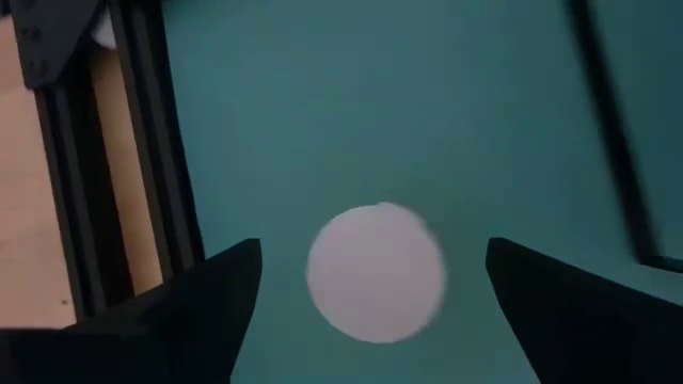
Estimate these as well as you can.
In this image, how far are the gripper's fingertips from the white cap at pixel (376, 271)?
I estimate 5 millimetres.
